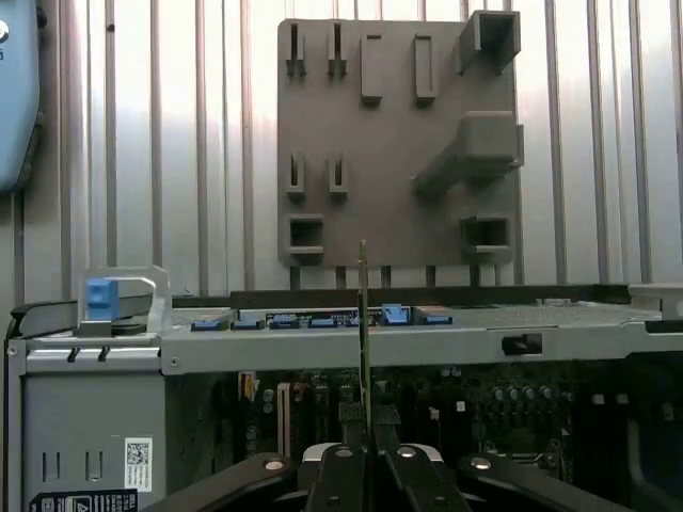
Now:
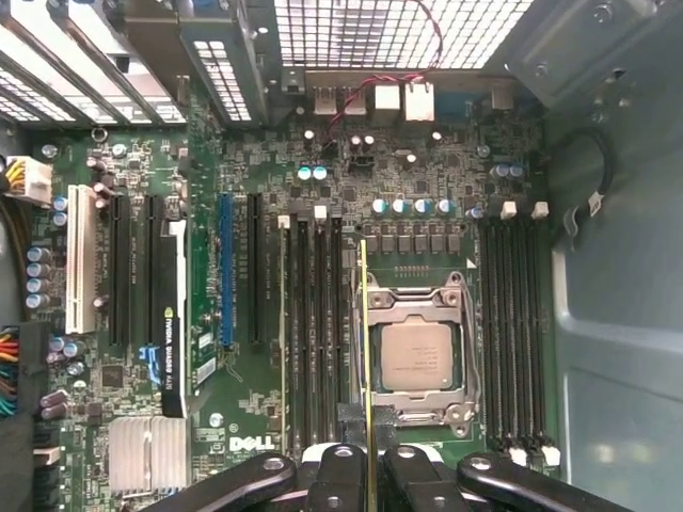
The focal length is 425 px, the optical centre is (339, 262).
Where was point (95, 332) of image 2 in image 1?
hidden
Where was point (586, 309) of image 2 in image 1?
[658, 479]
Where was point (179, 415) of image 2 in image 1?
out of view
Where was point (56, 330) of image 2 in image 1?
hidden
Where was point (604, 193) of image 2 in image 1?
[676, 407]
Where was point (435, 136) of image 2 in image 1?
hidden
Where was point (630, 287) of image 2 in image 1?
out of view
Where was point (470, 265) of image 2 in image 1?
[564, 433]
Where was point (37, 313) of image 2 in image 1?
hidden
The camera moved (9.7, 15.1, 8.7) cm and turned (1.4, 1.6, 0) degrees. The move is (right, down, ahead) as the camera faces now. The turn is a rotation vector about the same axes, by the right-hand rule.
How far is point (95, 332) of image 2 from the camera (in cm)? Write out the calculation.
Match in image 1: hidden, so can't triangulate
Depth by eye ~ 25.1 cm
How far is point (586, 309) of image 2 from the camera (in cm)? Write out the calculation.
Match in image 1: (658, 479)
Lens distortion: small
With the camera's turn undone = (658, 479) rotated by (-1.4, -1.6, 0) degrees = (644, 488)
Shift in y = 488 - 309 = 179 px
Pixels from centre = 488 - 262 = 226 px
Depth = (focal length * move down - pixels from centre * move ahead) / shift = (425 * 15.1 - 226 * 8.7) / 179 = (6417.5 - 1966.2) / 179 = 4451.3 / 179 = 24.9 cm
